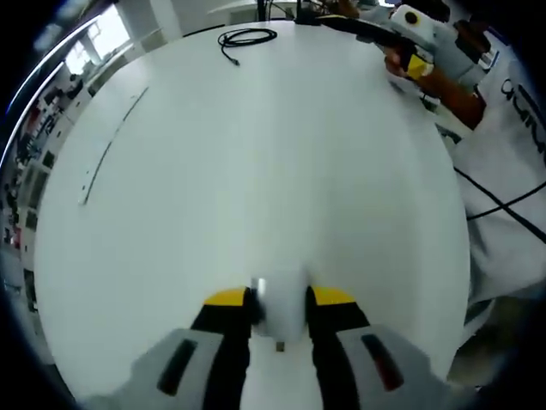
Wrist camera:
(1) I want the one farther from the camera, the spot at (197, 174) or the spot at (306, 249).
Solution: spot at (197, 174)
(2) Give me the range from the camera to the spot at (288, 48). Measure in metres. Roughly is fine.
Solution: 0.28
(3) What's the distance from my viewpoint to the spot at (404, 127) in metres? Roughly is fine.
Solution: 0.19
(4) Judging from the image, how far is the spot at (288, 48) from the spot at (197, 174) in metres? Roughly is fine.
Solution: 0.34
